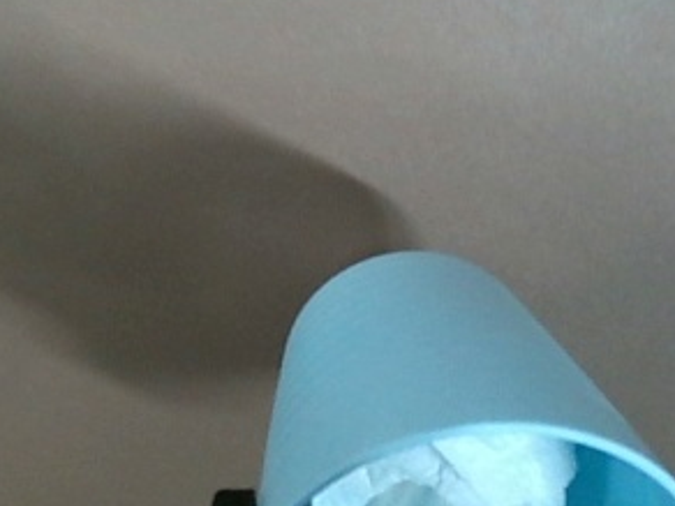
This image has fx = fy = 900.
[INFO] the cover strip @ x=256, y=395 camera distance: not in the image
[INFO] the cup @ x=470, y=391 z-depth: 5.3in
